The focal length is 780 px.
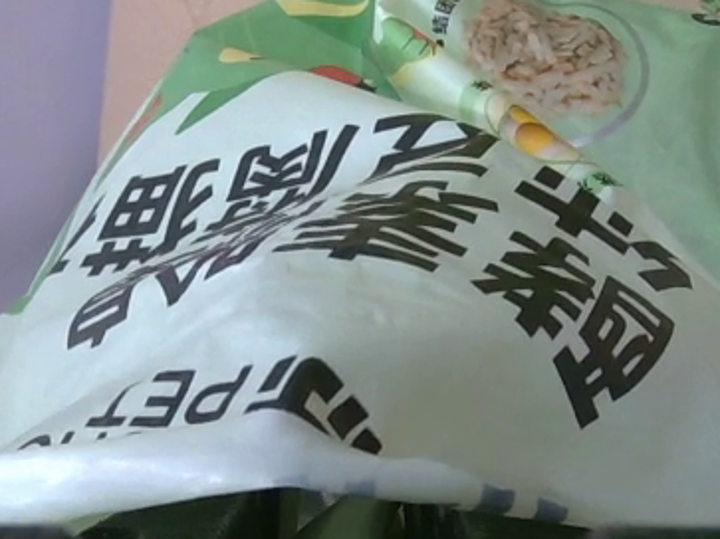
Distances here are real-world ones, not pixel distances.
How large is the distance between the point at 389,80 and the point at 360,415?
0.13 metres

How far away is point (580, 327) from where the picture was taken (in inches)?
4.02

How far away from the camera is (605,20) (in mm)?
192

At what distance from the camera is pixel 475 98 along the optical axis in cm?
17.1

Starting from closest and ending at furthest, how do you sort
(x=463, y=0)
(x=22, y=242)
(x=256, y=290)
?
1. (x=256, y=290)
2. (x=463, y=0)
3. (x=22, y=242)

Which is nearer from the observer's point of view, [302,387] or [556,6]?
[302,387]

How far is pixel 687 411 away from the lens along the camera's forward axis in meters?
0.10

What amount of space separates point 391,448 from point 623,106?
12.8 cm

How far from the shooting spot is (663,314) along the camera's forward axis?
0.11 m

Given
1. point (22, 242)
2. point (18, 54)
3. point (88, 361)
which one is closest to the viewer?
point (88, 361)

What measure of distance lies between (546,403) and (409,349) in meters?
0.02

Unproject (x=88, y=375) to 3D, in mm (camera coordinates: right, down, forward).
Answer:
(-41, 16, 115)

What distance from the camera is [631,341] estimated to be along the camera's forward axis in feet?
0.35

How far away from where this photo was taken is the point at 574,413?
3.71 inches

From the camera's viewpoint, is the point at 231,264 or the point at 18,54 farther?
the point at 18,54

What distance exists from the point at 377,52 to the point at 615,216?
0.290ft

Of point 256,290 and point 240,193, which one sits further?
point 240,193

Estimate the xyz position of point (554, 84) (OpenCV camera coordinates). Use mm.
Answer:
(44, -42, 179)

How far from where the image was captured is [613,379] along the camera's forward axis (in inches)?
3.96

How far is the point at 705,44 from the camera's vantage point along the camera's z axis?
7.44 inches

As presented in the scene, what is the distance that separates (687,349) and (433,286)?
4.1 cm

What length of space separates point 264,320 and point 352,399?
0.02 meters

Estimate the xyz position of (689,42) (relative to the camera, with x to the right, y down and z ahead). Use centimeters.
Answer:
(7.9, -5.5, 18.9)
